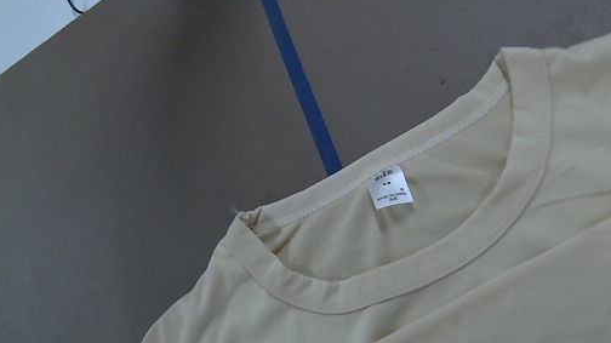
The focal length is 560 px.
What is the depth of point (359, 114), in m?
0.329
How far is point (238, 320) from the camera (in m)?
0.330
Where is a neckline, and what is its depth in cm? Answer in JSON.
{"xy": [517, 70], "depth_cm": 28.8}
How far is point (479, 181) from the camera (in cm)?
28.9
